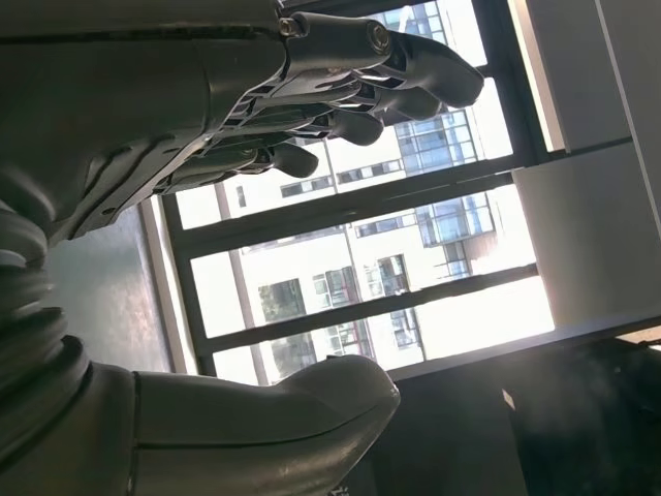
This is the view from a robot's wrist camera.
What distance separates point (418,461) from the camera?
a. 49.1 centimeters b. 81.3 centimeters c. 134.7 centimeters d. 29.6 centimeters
d
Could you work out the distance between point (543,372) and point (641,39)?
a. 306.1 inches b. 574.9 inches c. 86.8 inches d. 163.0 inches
c
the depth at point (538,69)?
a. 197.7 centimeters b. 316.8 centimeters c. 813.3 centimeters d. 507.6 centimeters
a
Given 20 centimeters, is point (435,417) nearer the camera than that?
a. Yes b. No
b
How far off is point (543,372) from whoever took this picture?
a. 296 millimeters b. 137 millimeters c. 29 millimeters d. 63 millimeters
a
